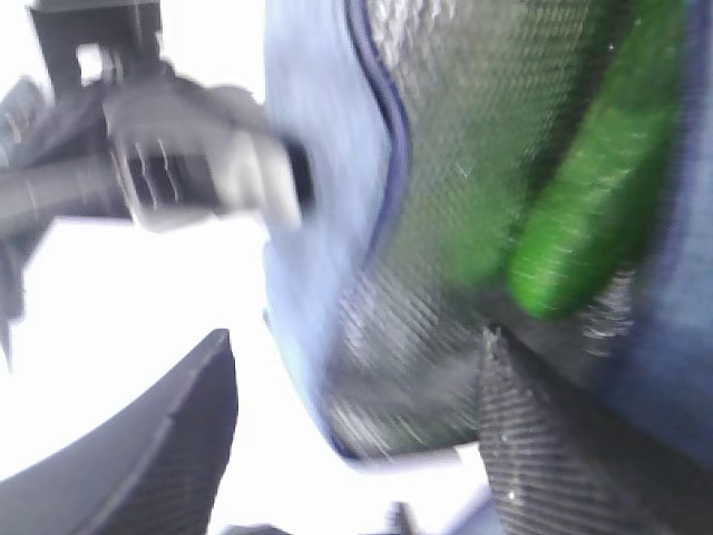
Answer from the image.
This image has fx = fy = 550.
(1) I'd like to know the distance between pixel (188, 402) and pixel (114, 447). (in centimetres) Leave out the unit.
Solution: 1.5
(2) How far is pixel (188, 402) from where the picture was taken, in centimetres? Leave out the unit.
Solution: 8.7
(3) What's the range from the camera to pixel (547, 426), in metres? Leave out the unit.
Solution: 0.082
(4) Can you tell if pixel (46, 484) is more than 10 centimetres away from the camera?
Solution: No
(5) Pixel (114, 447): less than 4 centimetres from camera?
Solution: No
